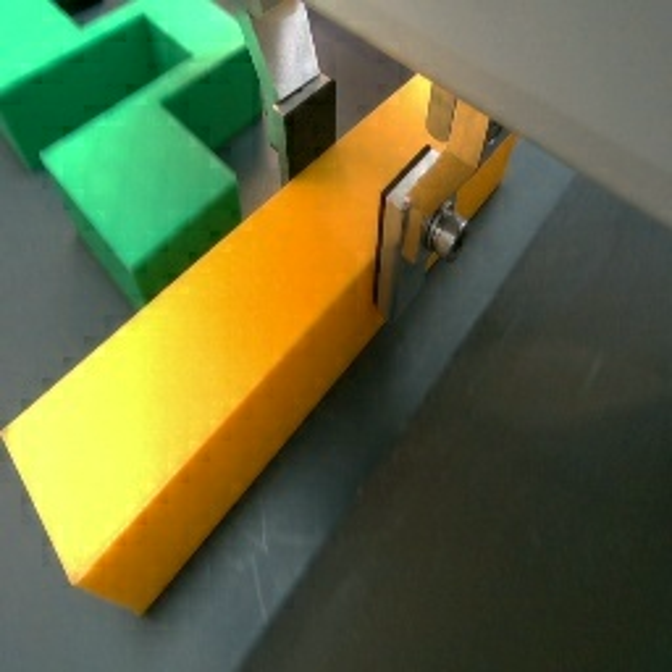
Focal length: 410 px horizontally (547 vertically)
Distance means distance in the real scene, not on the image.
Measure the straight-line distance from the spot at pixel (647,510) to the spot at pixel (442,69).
6.7 centimetres

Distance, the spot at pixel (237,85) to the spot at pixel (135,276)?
9.8 centimetres

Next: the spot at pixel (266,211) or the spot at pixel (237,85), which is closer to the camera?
the spot at pixel (266,211)

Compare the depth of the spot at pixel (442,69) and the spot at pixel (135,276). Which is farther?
the spot at pixel (135,276)

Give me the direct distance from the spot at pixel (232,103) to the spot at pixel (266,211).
8.9 centimetres

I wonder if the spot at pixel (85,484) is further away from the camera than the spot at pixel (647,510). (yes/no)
yes

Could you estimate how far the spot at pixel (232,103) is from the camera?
19.5 centimetres

